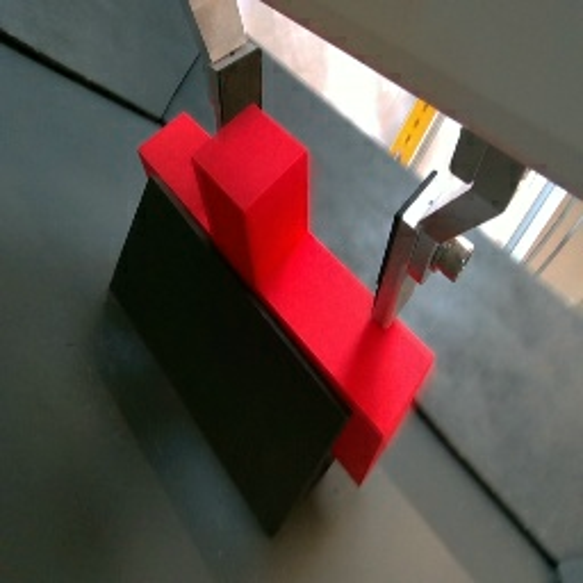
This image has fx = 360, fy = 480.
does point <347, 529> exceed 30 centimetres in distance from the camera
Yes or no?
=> no
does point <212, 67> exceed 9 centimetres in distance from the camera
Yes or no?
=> yes
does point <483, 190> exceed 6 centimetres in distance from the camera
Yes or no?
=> yes
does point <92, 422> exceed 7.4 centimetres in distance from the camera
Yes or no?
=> yes
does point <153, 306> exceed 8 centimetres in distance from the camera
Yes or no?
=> yes
